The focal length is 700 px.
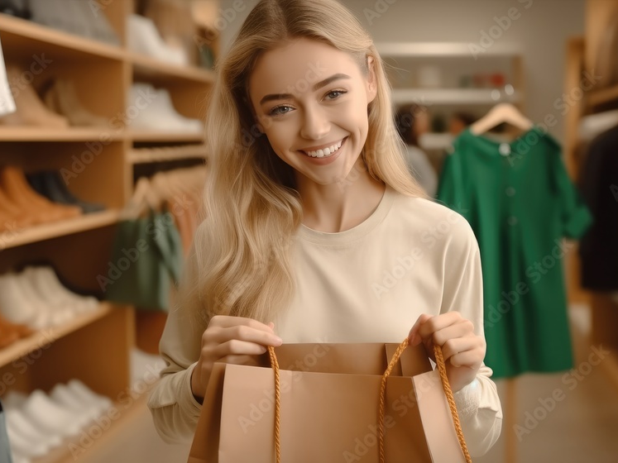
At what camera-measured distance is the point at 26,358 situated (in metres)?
3.12

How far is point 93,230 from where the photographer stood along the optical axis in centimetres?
318

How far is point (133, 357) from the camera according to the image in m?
3.27

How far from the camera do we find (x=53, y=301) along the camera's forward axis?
2.78 m

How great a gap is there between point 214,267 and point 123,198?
6.99 feet

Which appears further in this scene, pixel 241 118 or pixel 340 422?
pixel 241 118

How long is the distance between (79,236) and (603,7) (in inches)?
119

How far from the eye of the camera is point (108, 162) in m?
3.08

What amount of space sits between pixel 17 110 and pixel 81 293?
0.82m

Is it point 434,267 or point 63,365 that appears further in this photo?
point 63,365

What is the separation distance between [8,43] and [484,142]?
1.74m

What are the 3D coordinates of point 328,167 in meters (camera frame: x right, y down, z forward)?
(0.03, -0.09, 1.01)

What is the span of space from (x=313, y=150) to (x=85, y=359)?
252 cm

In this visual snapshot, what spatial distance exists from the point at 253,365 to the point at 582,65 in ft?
13.9

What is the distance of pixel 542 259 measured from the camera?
7.94ft

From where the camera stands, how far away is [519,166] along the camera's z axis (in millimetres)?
2479

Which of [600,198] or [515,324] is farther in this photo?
[600,198]

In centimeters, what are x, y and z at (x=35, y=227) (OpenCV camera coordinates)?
(-96, -1, 249)

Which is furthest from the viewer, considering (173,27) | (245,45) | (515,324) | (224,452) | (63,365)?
(173,27)

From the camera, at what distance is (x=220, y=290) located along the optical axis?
1.07 meters

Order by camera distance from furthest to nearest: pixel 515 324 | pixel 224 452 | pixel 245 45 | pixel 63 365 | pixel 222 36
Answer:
pixel 222 36 → pixel 63 365 → pixel 515 324 → pixel 245 45 → pixel 224 452

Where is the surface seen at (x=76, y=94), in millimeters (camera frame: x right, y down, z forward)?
(-1023, -603, 3114)

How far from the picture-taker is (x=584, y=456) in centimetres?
268
